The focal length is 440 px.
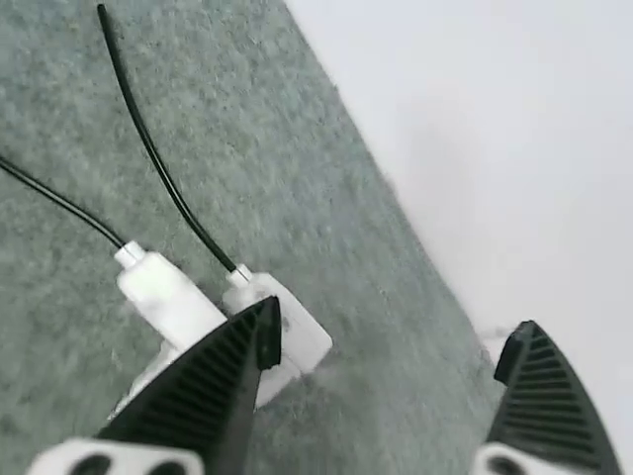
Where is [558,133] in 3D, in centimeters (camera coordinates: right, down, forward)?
(12.6, -5.7, 24.3)

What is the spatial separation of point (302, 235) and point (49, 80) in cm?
13.8

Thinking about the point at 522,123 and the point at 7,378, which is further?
the point at 522,123

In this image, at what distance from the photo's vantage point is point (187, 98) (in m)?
0.223

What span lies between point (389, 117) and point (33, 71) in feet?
0.635

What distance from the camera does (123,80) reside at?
203 millimetres

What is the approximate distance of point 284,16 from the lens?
27.6cm

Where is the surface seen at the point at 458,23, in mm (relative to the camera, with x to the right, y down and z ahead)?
(70, -114, 238)

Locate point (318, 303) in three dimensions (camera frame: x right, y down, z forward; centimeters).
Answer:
(-0.4, 3.8, 25.6)

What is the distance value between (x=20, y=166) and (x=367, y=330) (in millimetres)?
197

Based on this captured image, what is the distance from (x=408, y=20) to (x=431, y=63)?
0.088ft

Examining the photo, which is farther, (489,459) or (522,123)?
(522,123)

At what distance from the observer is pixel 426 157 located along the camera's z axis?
0.292m

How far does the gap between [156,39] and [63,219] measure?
0.327ft

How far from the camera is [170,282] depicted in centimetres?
17.2

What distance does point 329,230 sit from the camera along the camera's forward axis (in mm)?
271

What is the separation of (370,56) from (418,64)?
0.102ft

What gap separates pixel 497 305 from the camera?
33.0cm

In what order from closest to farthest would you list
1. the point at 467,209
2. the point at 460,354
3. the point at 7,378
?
the point at 7,378, the point at 467,209, the point at 460,354

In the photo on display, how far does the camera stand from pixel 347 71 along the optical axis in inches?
11.22

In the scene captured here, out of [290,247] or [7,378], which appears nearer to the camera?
[7,378]

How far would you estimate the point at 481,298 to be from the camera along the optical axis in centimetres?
33.4

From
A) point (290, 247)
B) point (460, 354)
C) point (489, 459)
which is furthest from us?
point (460, 354)
